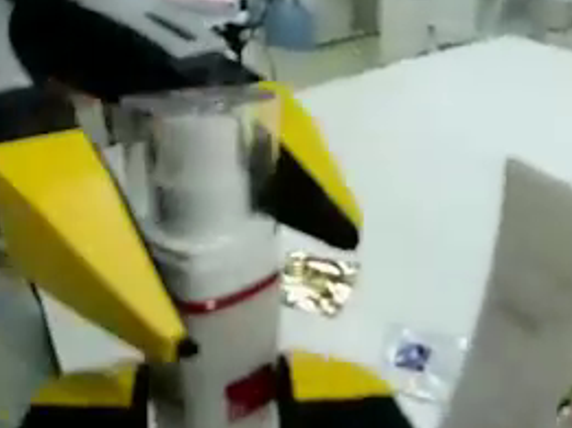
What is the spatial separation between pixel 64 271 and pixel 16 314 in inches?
11.70

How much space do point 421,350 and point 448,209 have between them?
7.14 inches

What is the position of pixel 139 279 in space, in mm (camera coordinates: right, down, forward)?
(-23, 11, 70)

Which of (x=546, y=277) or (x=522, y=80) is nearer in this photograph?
(x=546, y=277)

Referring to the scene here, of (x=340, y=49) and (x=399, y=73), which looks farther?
(x=340, y=49)

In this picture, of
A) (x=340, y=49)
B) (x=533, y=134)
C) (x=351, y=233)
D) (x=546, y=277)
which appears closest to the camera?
(x=351, y=233)

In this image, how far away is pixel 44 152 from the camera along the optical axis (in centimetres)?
7.7

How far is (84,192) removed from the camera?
0.244ft

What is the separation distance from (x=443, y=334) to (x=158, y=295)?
0.28 meters

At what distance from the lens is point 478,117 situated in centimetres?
62.3

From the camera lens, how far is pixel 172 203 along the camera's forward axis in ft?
0.27

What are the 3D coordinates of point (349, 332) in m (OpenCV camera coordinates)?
(0.046, 0.085, 0.320)

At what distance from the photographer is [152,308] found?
6.8cm

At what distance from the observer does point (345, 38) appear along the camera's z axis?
3826 millimetres

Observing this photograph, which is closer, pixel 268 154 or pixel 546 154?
pixel 268 154

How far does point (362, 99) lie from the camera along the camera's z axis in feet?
2.27

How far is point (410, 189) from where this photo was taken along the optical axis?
0.47m

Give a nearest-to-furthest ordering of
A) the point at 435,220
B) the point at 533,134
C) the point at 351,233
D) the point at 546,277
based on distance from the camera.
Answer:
the point at 351,233 < the point at 546,277 < the point at 435,220 < the point at 533,134

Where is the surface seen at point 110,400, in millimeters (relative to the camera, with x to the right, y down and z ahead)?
(-35, 41, 87)

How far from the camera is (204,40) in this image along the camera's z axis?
133 millimetres

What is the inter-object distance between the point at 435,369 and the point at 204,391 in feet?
0.76

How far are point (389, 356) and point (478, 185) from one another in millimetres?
253

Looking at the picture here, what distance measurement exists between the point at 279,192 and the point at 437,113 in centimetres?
59.7
